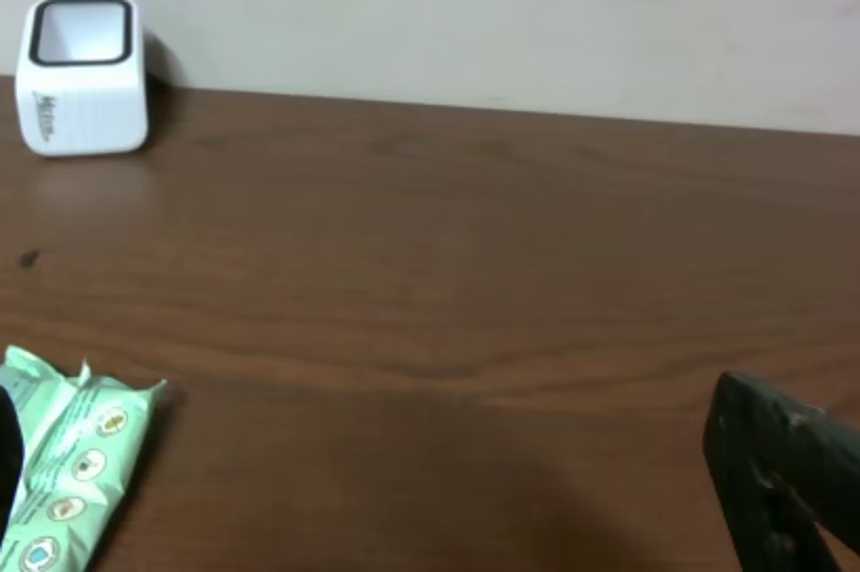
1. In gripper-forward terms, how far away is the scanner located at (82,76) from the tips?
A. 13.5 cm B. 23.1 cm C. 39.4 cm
C
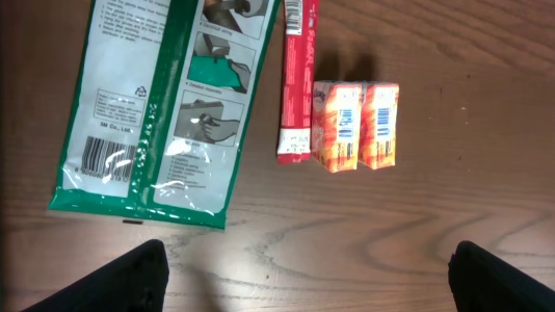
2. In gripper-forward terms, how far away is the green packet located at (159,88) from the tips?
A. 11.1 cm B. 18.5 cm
B
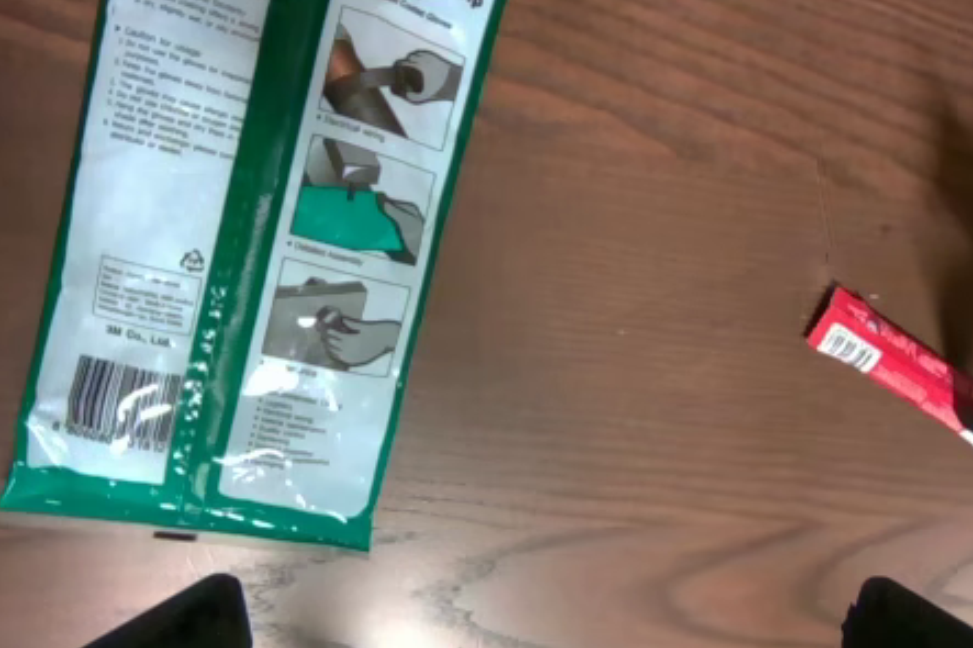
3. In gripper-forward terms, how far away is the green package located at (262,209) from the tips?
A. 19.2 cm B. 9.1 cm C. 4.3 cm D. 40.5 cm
A
